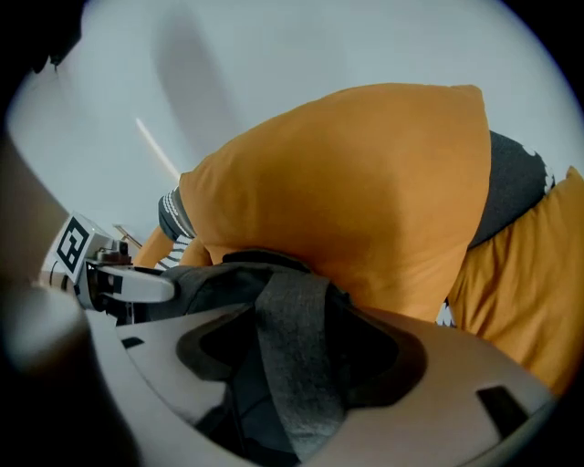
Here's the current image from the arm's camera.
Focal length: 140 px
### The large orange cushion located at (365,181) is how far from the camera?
about 9.8 cm

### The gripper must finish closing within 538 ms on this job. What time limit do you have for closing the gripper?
538 ms

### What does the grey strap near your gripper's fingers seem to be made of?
Woven fabric

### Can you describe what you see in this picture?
Your gripper is at a dark item with a grey strap, in front of orange and dark grey cushions against a pale background.

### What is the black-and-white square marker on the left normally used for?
Visual tracking or locating

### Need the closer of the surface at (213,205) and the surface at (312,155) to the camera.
the surface at (312,155)

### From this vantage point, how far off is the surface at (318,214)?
about 12.2 cm

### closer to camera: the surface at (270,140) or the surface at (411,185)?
the surface at (411,185)

